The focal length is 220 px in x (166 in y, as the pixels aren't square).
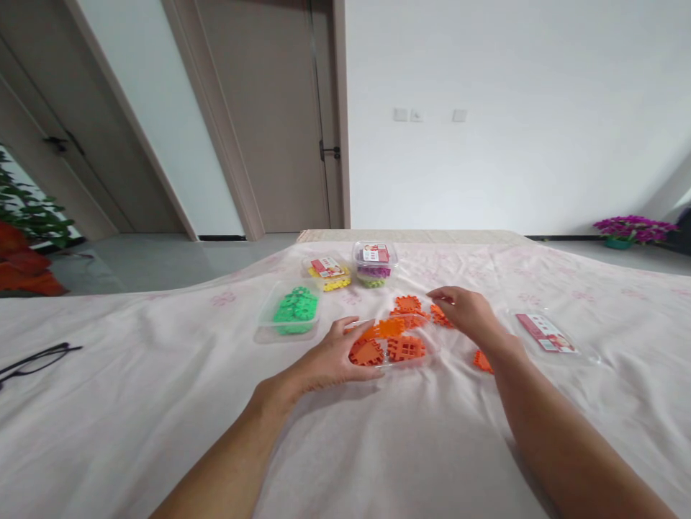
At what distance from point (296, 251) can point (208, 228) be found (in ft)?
5.44

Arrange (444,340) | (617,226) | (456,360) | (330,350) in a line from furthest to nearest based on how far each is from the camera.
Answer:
(617,226), (444,340), (456,360), (330,350)

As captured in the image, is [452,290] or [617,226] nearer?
[452,290]

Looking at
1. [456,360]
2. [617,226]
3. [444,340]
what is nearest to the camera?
[456,360]

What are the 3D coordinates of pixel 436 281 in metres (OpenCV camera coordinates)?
(0.253, 0.080, 0.596)

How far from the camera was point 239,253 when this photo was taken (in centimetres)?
209.3

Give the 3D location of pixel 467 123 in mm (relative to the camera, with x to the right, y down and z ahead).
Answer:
(831, -1224, 1408)

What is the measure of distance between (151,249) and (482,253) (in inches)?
103.20

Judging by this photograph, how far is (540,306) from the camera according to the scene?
476 mm

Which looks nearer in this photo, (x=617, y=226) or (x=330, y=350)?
(x=330, y=350)

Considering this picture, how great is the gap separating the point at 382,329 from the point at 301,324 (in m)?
0.15

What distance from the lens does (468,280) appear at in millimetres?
597

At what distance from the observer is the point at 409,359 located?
35.4cm

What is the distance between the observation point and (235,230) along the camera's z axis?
2059 mm

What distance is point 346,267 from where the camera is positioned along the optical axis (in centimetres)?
60.3

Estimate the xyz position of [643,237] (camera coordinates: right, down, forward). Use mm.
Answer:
(2631, -253, 1642)

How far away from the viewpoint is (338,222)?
7.518 ft

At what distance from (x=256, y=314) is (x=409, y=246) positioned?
571 millimetres

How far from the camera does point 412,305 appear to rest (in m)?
0.50

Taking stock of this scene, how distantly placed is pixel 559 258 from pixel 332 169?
1759 mm

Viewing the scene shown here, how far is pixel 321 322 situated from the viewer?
474 millimetres

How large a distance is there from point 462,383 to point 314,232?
84.5 centimetres

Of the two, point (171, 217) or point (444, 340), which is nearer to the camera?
point (444, 340)
